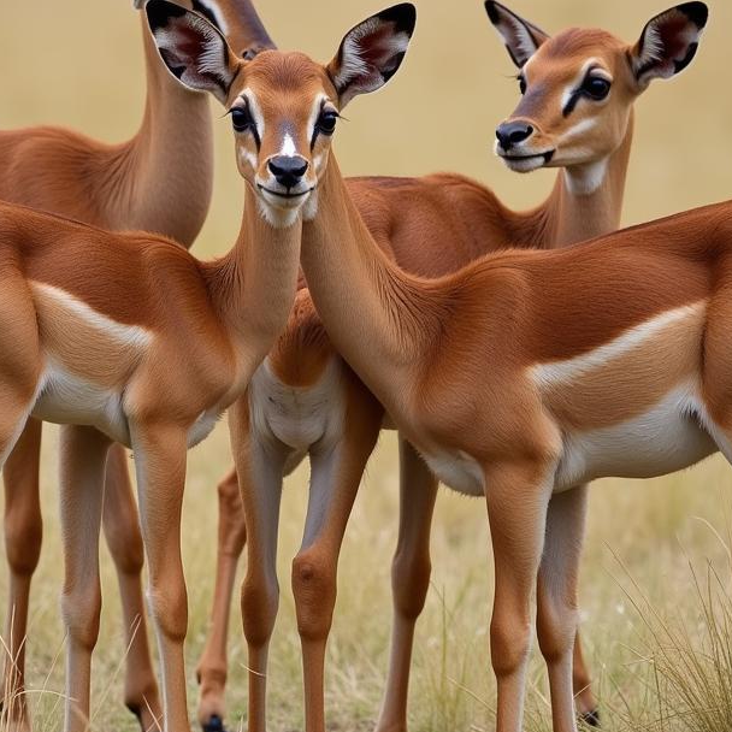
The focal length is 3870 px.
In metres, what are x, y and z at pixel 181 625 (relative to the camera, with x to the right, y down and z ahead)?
(-0.52, 0.73, 10.85)

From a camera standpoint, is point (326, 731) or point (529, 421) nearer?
point (529, 421)

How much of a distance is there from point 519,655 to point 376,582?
377 centimetres

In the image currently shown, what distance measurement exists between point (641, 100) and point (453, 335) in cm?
2366

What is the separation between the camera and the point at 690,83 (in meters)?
35.4

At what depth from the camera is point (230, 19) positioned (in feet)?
40.9

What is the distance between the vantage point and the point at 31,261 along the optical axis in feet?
34.6

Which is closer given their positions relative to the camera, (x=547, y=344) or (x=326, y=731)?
(x=547, y=344)

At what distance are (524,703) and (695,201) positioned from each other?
14.6 meters

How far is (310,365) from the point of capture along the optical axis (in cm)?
1118

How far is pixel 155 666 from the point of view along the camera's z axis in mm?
14021

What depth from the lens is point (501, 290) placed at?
10.8 meters

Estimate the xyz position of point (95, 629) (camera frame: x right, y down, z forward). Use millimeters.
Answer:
(-811, 789, 11629)

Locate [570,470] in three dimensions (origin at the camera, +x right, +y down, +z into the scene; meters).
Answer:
(0.56, 0.29, 10.73)

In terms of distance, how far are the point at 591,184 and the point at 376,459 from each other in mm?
6639

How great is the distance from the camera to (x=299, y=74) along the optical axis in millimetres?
10583

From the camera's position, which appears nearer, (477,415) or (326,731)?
(477,415)

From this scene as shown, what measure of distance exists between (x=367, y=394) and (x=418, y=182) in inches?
54.5

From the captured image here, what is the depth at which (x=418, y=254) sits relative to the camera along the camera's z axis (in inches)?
481

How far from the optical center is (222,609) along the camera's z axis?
43.7 ft

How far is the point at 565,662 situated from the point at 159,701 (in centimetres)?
202
